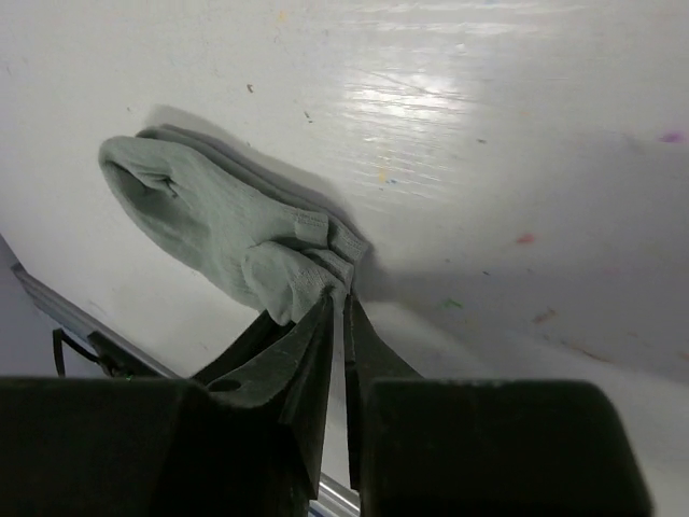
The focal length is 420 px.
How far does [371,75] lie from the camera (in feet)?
0.388

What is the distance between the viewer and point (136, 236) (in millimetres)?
277

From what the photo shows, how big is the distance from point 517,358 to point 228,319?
179 millimetres

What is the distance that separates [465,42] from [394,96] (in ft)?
0.080

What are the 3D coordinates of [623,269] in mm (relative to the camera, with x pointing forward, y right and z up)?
(107, 69, -3)

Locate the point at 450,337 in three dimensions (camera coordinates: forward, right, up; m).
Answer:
(0.158, 0.036, -0.030)

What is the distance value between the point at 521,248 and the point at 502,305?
2.3cm

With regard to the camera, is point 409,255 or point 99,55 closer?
point 409,255

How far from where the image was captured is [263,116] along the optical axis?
0.495ft

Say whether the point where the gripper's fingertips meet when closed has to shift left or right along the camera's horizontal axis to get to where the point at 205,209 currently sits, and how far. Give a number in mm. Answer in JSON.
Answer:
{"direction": "left", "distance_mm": 61}

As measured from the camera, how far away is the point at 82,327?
522mm

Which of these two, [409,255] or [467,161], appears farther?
[409,255]

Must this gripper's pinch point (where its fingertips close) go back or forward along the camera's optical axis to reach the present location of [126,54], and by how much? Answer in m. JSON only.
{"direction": "forward", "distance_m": 0.027}

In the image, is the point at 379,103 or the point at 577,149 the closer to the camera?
the point at 577,149

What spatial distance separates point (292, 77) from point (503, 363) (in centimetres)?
12.0

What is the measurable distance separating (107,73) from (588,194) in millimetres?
206

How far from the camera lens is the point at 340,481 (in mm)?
308

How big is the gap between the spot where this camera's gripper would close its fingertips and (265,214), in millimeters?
47

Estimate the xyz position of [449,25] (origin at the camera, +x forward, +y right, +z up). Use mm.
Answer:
(99, 23, 55)

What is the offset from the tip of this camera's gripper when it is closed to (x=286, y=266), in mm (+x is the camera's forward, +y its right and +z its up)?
(10, -19, 15)

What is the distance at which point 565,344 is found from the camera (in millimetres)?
130

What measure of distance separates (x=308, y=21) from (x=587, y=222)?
0.308ft

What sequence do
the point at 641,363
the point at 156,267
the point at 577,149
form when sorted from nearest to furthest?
the point at 577,149, the point at 641,363, the point at 156,267

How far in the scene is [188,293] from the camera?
279 millimetres

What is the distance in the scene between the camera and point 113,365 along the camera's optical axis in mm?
477

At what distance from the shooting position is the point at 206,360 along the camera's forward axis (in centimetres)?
33.1

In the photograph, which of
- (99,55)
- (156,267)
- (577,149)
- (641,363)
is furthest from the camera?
(156,267)
